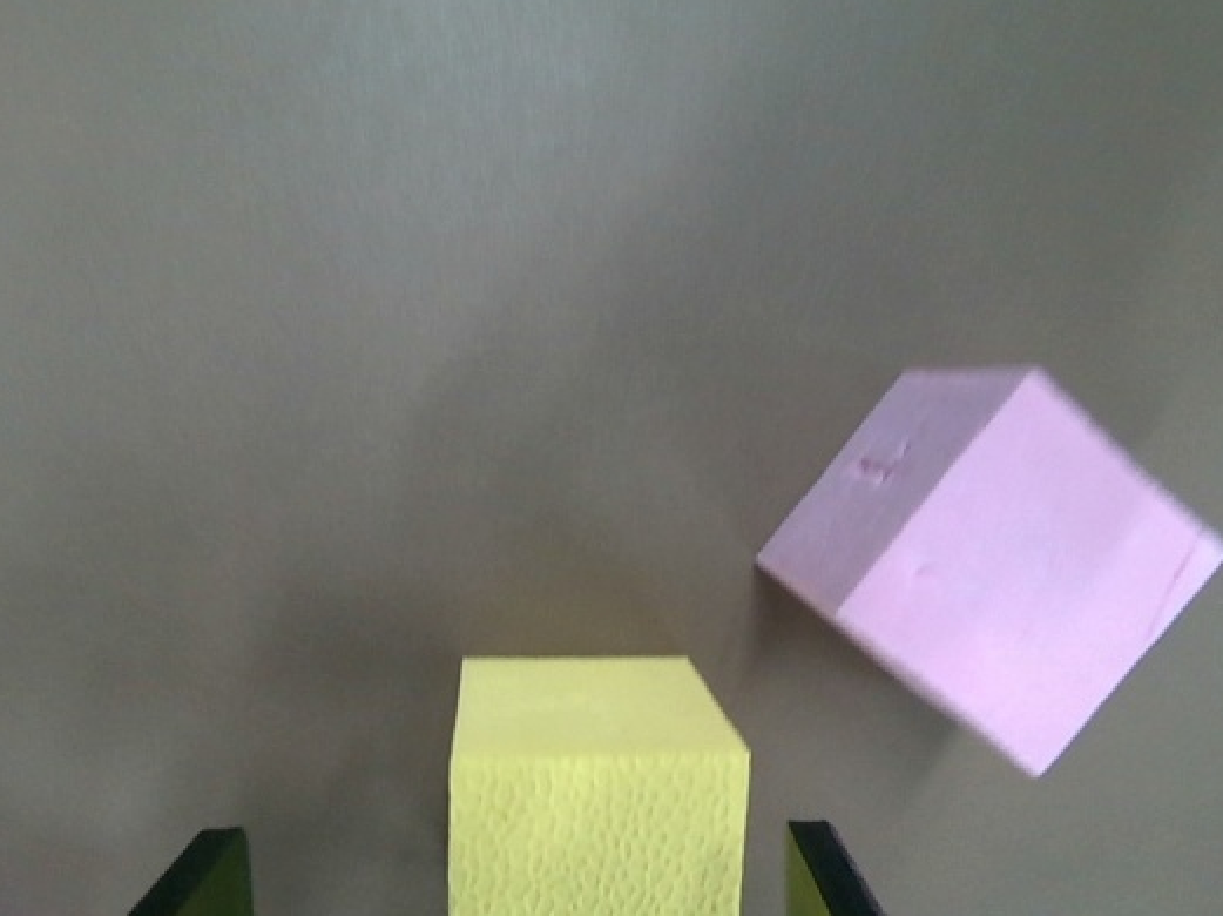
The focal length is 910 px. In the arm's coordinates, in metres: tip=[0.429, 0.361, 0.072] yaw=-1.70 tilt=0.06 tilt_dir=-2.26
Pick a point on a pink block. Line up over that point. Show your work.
Pink block: at (977, 539)
Spot straight below the gripper: (518, 801)
Gap right in the image ≈ 0.094 m
Gap up in the image ≈ 0.050 m
Image right, in the arm's axes = (cos(yaw), sin(yaw)) = (cos(-1.70), sin(-1.70)) = (-0.129, -0.992)
Image up, in the arm's axes = (-sin(yaw), cos(yaw)) = (0.992, -0.129)
Move = gap right × image right + gap up × image up = 0.094 × (-0.129, -0.992) + 0.050 × (0.992, -0.129) = (0.037, -0.100) m
New position = tip + move = (0.429, 0.361) + (0.037, -0.100) = (0.466, 0.261) m
Length of the move = √(0.037² + (-0.100)²) = 0.107 m
Lined up before moving (within 0.02 m)? 0.107 ≥ 0.02, so no
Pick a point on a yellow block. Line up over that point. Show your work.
Yellow block: at (602, 769)
Spot straight below the gripper: (518, 801)
Gap right in the image ≈ 0.017 m
Gap up in the image ≈ 0.006 m
Image right, in the arm's axes = (cos(yaw), sin(yaw)) = (cos(-1.70), sin(-1.70)) = (-0.129, -0.992)
Image up, in the arm's axes = (-sin(yaw), cos(yaw)) = (0.992, -0.129)
Move = gap right × image right + gap up × image up = 0.017 × (-0.129, -0.992) + 0.006 × (0.992, -0.129) = (0.004, -0.018) m
New position = tip + move = (0.429, 0.361) + (0.004, -0.018) = (0.433, 0.343) m
Length of the move = √(0.004² + (-0.018)²) = 0.018 m
Lined up before moving (within 0.02 m)? 0.018 < 0.02, so yes
